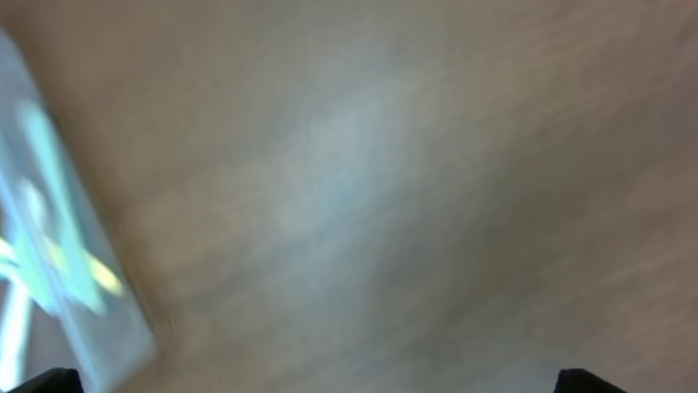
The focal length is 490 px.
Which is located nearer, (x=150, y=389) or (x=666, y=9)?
(x=666, y=9)

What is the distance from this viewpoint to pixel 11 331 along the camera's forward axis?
0.386 meters

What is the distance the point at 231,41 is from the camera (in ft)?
1.243

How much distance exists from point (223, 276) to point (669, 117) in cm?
33.6

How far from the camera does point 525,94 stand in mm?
358

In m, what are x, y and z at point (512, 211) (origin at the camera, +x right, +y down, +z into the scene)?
(0.115, 0.011, 0.359)

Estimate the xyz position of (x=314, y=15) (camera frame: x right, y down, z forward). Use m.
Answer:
(-0.026, -0.135, 0.373)

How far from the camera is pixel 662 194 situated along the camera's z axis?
350mm

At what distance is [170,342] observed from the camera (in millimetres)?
383

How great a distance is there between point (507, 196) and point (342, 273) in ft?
0.431

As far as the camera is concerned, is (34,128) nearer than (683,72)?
No

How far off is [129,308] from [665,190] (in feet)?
1.316

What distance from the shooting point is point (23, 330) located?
388 millimetres

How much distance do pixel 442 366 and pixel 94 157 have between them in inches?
12.59

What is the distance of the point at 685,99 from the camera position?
349mm

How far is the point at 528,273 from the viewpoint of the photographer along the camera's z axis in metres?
0.358

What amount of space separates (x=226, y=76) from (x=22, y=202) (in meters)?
0.197

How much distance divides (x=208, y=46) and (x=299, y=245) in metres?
0.170

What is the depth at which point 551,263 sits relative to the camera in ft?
1.170

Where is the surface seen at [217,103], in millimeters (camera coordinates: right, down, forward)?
(-103, -72, 380)
